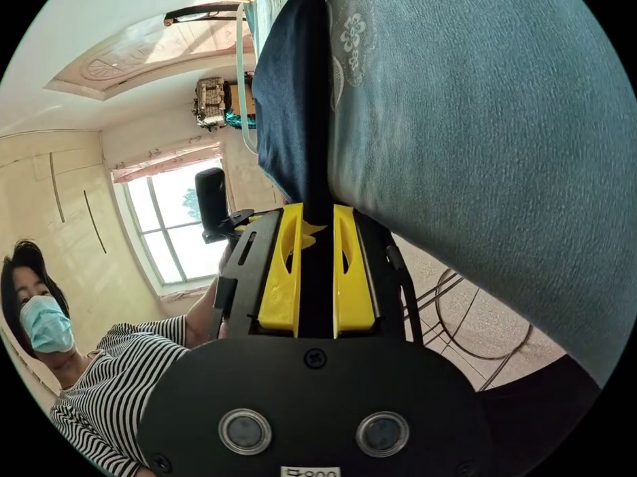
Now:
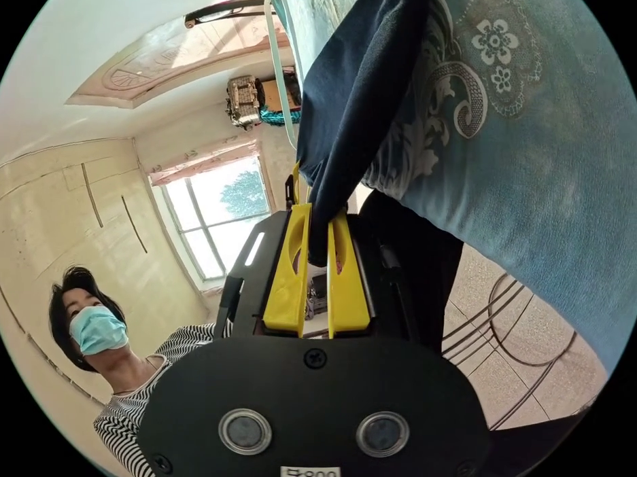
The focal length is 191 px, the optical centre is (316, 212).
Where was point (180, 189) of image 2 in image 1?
[141, 188]
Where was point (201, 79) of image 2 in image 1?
[172, 77]
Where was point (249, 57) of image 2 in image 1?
[220, 59]
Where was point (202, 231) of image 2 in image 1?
[161, 233]
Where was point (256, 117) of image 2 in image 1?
[221, 119]
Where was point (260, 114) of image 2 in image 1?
[225, 117]
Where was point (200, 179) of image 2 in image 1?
[162, 179]
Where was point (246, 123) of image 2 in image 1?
[211, 124]
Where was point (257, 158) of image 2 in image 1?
[219, 161]
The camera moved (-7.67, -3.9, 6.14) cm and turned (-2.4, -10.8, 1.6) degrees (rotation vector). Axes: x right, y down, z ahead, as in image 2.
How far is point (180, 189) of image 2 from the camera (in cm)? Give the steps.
Same point in image 1: (141, 188)
Lens distortion: too large to triangulate
Depth by eye ≈ 349.2 cm
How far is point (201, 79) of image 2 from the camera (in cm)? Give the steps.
Same point in image 1: (172, 77)
Lens distortion: too large to triangulate
Depth by eye ≈ 178.6 cm
